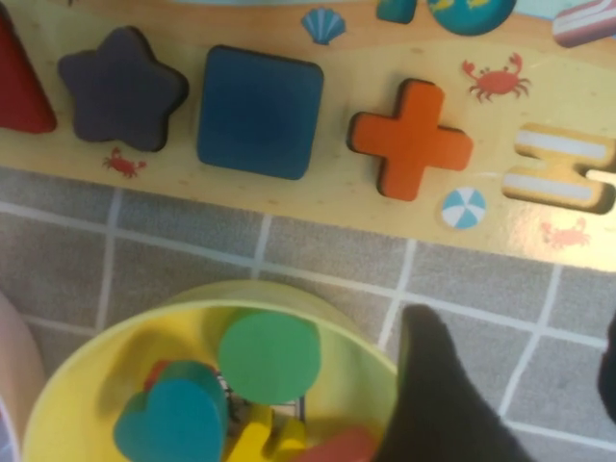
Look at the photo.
**whats closer to the camera the yellow bowl located at x=326, y=318 or the board located at x=289, y=197**
The yellow bowl

**Seen from the camera, which is farther off, the dark star located at x=121, y=86 or the surface at x=393, y=339?**
The surface at x=393, y=339

**How far away from the viewer does the blue square located at x=259, y=111 sit (cm)?**
16.8 cm

**Figure out whether the surface at x=377, y=43 or the surface at x=420, y=381 is nearer the camera.**
The surface at x=420, y=381

